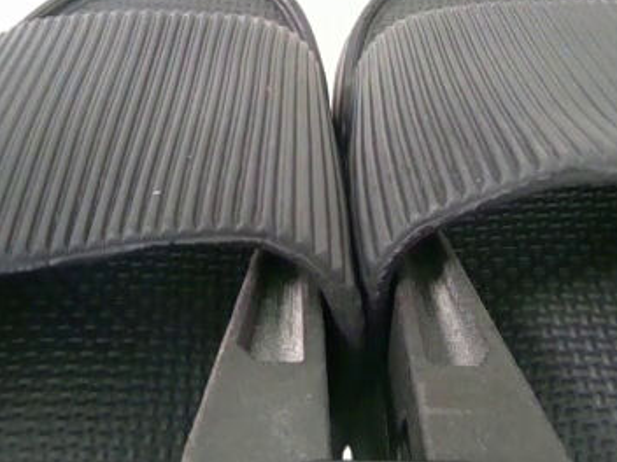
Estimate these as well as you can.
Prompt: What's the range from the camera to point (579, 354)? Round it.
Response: 10 cm

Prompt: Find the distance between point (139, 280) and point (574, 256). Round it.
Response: 8 cm

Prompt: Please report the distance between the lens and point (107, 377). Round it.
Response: 10 cm

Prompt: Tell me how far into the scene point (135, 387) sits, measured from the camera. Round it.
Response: 10 cm

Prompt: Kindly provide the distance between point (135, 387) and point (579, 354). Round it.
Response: 8 cm

